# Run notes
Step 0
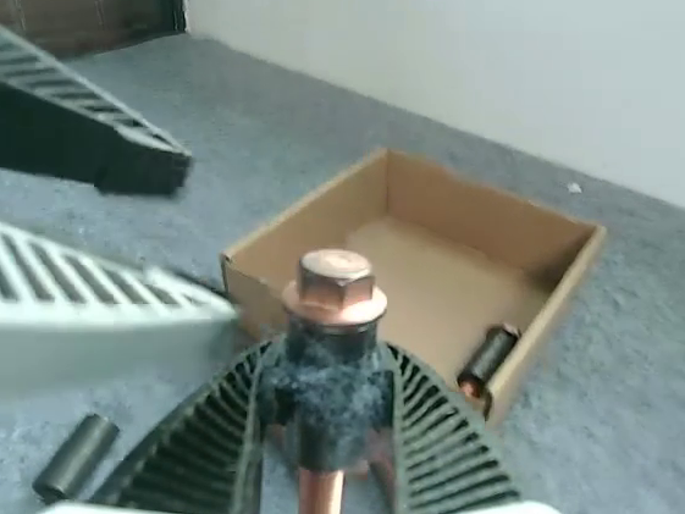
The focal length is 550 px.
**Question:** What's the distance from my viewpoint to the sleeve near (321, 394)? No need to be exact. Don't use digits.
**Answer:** Ten centimetres

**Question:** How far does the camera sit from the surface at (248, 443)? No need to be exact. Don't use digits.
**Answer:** Nine centimetres

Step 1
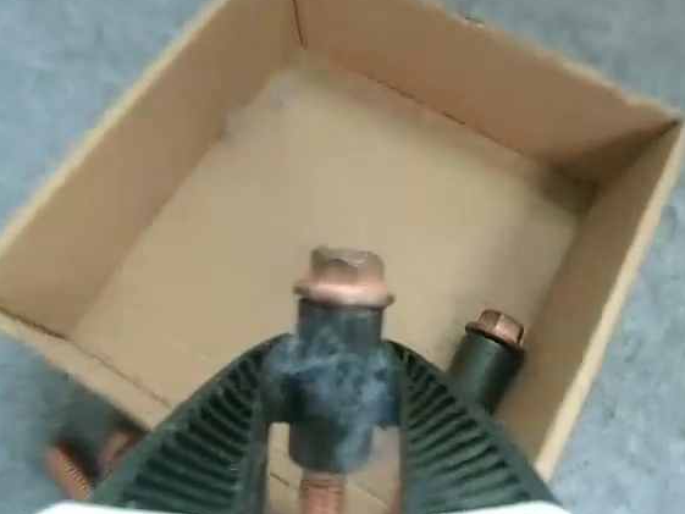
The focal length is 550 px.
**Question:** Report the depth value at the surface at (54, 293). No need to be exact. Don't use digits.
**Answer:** Eighteen centimetres

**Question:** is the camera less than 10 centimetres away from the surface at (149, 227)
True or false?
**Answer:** False

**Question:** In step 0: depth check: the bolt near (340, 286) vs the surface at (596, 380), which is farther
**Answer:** The surface at (596, 380)

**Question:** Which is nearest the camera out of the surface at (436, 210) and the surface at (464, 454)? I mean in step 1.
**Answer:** The surface at (464, 454)

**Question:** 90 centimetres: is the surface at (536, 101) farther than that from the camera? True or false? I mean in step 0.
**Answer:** False

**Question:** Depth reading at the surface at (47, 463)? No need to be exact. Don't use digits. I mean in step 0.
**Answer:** Twenty-five centimetres

